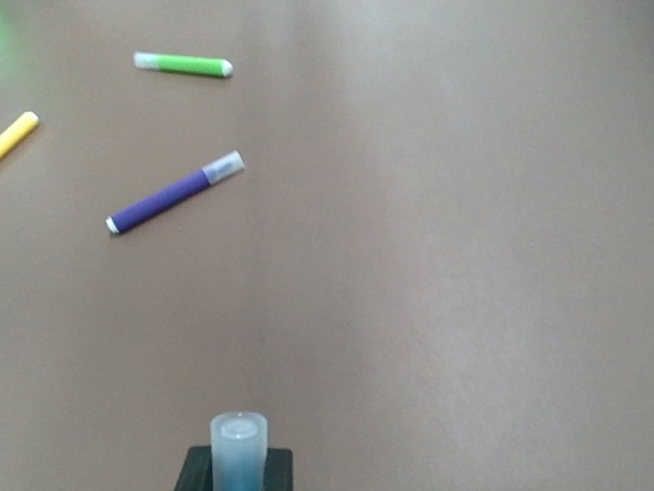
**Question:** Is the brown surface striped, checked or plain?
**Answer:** Plain

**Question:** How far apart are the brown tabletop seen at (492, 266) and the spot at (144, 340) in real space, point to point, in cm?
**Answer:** I get 25.6 centimeters.

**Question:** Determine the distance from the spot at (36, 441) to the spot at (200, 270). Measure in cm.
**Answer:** ~17.1 centimeters

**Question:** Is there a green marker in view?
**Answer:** Yes, a green marker is lying on the surface.

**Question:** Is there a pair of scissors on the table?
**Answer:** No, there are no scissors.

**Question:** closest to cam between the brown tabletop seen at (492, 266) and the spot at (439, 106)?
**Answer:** The brown tabletop seen at (492, 266) is nearer the lens.

